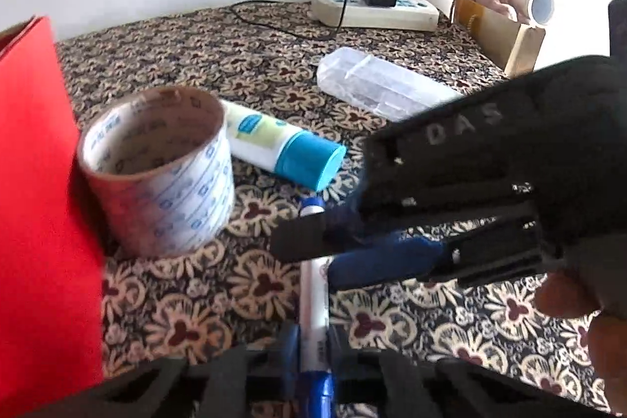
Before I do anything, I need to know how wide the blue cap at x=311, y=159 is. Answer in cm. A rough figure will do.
4 centimetres
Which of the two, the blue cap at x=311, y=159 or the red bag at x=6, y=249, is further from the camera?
The blue cap
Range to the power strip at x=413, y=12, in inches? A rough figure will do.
16 inches
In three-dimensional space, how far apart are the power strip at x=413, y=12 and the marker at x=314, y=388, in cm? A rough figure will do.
47 centimetres
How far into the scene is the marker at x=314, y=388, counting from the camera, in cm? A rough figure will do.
12 centimetres
